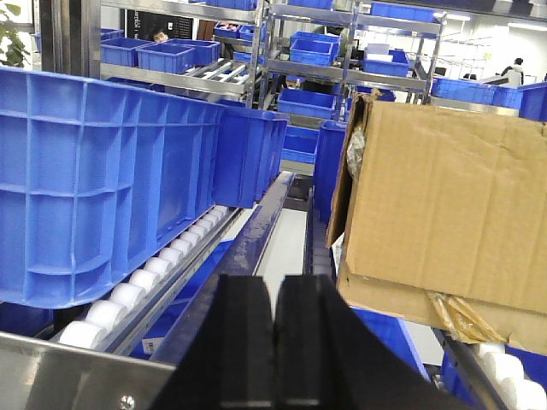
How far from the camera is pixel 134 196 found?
38.0 centimetres

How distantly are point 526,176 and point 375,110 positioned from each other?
0.431 feet

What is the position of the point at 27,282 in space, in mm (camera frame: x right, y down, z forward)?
(-169, 64, 298)

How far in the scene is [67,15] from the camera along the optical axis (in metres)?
0.88

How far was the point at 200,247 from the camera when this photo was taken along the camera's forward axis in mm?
541

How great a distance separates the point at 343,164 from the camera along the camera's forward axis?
15.54 inches

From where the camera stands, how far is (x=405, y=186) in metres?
0.37

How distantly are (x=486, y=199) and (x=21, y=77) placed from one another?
1.162 ft

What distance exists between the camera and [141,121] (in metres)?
0.36

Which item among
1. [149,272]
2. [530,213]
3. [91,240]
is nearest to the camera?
[91,240]

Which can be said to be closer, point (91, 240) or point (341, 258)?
point (91, 240)

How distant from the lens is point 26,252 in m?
0.29

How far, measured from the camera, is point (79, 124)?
28.4 cm

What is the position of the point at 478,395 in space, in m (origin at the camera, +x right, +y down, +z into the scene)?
(0.164, 0.166, 0.348)

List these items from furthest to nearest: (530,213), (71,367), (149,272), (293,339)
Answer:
(149,272), (530,213), (71,367), (293,339)

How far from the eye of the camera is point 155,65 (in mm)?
2605

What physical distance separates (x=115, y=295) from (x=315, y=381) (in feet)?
1.06

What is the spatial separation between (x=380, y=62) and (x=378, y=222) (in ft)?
7.69

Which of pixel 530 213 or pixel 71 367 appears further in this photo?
pixel 530 213

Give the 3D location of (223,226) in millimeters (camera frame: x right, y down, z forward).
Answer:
(-81, 60, 686)

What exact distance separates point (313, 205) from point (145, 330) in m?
0.45

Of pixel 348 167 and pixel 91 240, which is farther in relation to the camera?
pixel 348 167

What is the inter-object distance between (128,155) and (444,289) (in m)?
0.29
